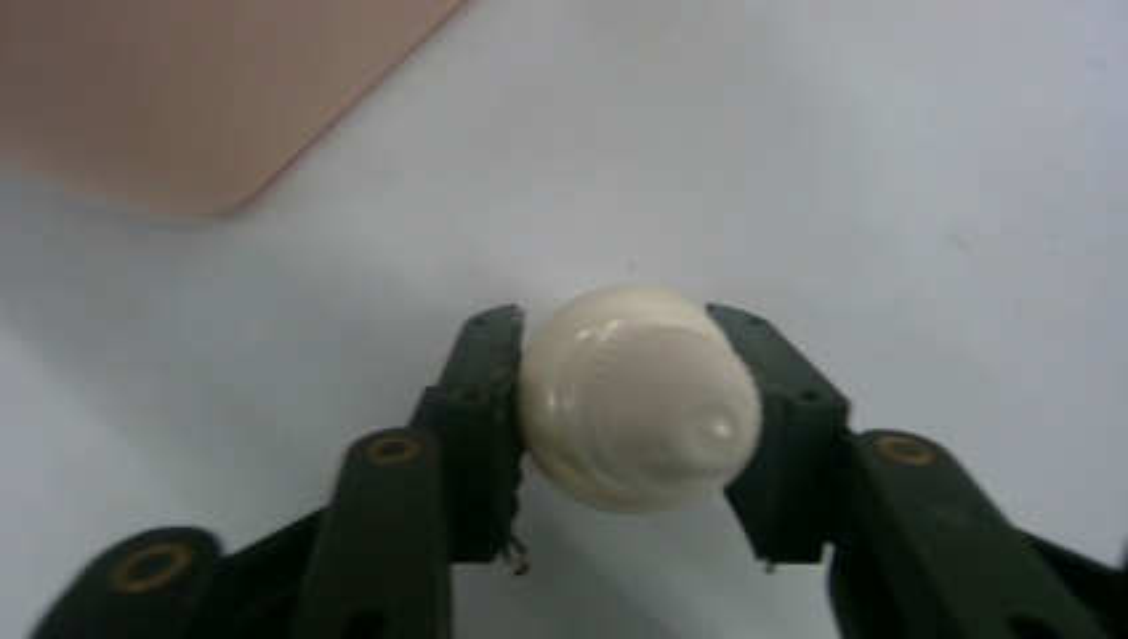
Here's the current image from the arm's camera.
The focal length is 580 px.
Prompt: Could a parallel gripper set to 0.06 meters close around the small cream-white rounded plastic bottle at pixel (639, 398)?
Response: yep

